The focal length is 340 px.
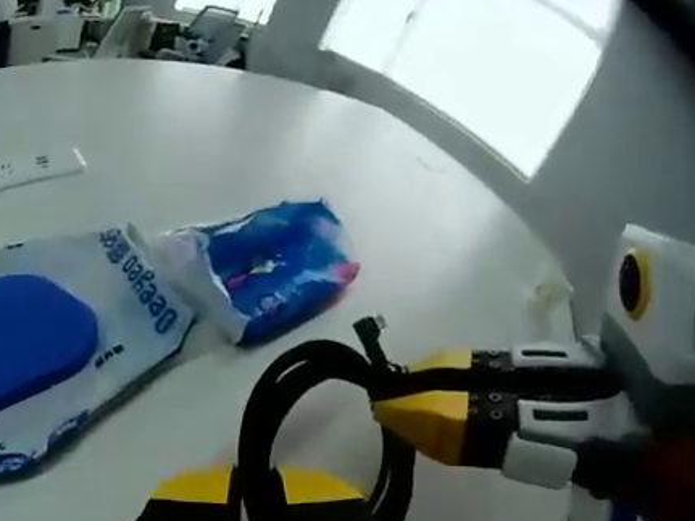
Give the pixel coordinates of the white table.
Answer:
[255, 123]

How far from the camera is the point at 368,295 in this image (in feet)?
0.889

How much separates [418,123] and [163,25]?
2.112m

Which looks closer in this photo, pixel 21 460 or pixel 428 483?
pixel 21 460

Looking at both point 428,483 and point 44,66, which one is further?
point 44,66

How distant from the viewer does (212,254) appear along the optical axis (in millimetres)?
198

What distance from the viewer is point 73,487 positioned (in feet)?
0.283

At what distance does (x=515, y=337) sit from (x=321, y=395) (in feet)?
0.916

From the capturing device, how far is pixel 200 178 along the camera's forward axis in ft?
0.951

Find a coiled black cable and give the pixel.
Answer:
[312,381]

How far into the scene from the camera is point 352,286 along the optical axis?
10.65 inches

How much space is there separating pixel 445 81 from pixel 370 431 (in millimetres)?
2136

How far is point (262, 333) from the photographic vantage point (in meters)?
0.196

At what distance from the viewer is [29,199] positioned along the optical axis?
0.593 ft

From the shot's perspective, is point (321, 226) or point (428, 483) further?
point (321, 226)

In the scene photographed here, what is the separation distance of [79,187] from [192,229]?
0.127 meters

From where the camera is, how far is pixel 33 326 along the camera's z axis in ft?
0.387

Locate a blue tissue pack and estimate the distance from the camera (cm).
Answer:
[271, 268], 22.4 cm

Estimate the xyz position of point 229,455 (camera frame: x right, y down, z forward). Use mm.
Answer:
(-53, 93, 137)

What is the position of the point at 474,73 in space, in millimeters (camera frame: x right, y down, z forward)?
(803, -1105, 1712)
